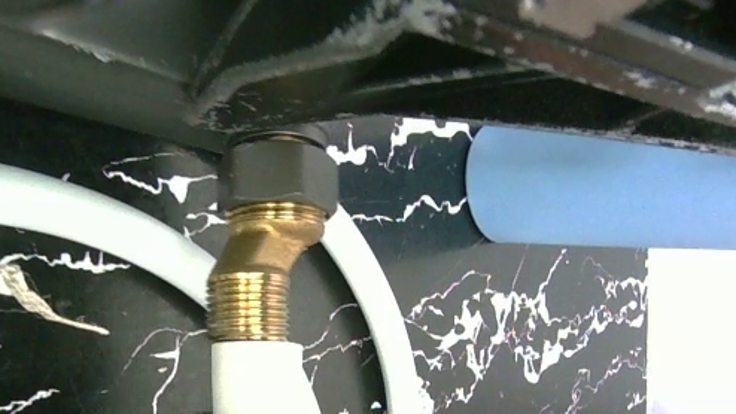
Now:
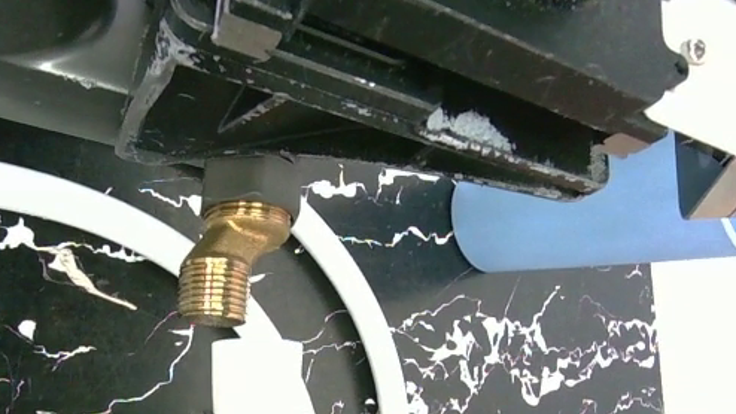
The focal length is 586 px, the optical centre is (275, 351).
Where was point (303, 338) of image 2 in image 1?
[305, 342]
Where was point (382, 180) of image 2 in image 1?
[394, 141]
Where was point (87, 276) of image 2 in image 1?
[42, 298]
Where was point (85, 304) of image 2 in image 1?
[43, 335]
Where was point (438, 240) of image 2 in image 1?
[451, 209]
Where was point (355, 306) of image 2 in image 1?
[367, 297]
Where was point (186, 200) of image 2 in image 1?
[167, 183]
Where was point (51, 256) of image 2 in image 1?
out of view
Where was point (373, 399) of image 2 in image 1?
[380, 402]
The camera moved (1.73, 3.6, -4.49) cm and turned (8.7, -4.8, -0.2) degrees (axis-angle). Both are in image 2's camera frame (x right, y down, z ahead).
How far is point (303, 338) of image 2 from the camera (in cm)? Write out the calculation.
In image 1: (305, 342)
Lens distortion: small
Corrected for the turn = (305, 342) rotated by (-8.7, 4.8, 0.2) degrees = (355, 432)
Shift in y = 432 - 338 = 94 px
Pixels from centre = 432 - 351 = 81 px
Depth = (focal length * move down - pixels from centre * move ahead) / shift = (586 * 3.6 - 81 * (-4.49)) / 94 = (2109.6 - (-363.69)) / 94 = 2473.29 / 94 = 26.3 cm
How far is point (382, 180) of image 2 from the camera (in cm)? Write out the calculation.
In image 1: (394, 141)
Lens distortion: small
Corrected for the turn = (394, 141) rotated by (-8.7, 4.8, 0.2) degrees = (441, 234)
Shift in x = 441 - 382 = 59 px
Pixels from centre = 441 - 275 = 166 px
Depth = (focal length * move right - pixels from centre * move ahead) / shift = (586 * 1.73 - 166 * (-4.49)) / 59 = (1013.78 - (-745.34)) / 59 = 1759.12 / 59 = 29.8 cm
